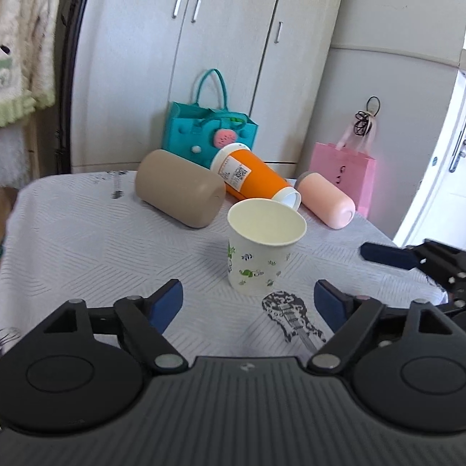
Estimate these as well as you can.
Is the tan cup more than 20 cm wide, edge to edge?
no
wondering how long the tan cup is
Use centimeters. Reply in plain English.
Best guess, 12.0 cm.
